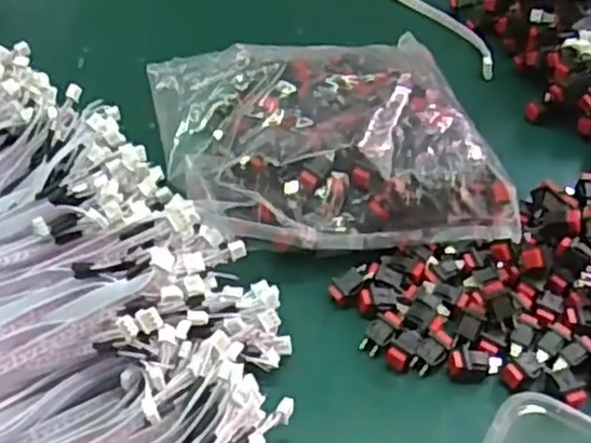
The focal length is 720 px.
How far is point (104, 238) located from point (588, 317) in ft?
0.846

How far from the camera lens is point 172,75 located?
488mm

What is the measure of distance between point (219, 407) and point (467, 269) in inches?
6.53

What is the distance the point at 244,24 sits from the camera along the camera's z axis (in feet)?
1.890

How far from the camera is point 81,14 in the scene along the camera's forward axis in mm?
585

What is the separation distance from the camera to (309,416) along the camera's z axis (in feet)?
1.149

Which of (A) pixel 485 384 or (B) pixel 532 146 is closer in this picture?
(A) pixel 485 384

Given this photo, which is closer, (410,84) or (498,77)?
(410,84)

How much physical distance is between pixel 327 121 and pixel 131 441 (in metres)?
0.206

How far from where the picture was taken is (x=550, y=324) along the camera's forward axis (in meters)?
0.380

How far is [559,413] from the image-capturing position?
323 mm

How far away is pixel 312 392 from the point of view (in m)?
0.359

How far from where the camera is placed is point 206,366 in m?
0.330

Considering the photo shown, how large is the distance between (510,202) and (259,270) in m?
0.149

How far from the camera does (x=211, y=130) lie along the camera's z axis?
0.451 m

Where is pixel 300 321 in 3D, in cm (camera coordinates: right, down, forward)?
(0.3, 5.4, 38.8)

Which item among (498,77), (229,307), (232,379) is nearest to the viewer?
(232,379)

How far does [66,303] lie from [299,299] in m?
0.125

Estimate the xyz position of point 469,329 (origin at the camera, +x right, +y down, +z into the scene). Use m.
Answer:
(0.091, 0.056, 0.378)

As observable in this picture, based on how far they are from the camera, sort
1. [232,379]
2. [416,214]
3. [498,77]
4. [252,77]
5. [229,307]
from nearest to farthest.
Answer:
1. [232,379]
2. [229,307]
3. [416,214]
4. [252,77]
5. [498,77]

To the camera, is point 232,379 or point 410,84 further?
point 410,84

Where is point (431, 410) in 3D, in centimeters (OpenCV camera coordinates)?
(6.7, 9.3, 35.8)

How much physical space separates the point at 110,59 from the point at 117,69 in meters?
0.012
